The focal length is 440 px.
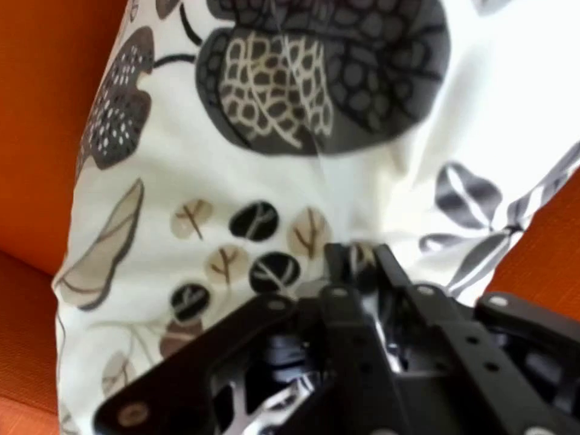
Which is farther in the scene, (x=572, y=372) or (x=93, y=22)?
(x=93, y=22)

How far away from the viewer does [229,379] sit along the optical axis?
96mm

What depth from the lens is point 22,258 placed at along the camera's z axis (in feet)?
1.698

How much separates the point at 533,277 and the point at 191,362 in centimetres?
23.9

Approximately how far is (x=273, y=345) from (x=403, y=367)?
0.042m

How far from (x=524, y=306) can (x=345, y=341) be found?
2.17 inches

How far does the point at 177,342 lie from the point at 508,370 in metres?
0.126

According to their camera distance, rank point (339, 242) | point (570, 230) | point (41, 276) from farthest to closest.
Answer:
point (41, 276) > point (570, 230) > point (339, 242)

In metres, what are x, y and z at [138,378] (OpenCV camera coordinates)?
(-0.032, 0.034, 0.092)

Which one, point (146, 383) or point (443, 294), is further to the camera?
point (443, 294)

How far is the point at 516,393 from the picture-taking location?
8.1cm

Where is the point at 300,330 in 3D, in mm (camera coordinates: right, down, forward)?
(3, 31, 119)

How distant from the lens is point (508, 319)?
0.115 meters

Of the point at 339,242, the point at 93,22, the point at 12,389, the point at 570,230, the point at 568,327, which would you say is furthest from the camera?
the point at 93,22

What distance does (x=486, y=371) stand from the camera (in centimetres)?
8.9

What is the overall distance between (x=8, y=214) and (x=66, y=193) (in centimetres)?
6.7

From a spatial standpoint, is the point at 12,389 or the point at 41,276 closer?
the point at 12,389

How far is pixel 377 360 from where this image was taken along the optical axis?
92mm

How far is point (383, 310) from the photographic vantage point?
0.479ft

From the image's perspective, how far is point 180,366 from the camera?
95 millimetres

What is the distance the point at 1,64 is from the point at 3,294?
0.764 feet

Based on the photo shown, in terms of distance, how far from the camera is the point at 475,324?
106 mm

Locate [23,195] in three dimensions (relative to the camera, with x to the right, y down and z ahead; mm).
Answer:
(-297, -25, 487)
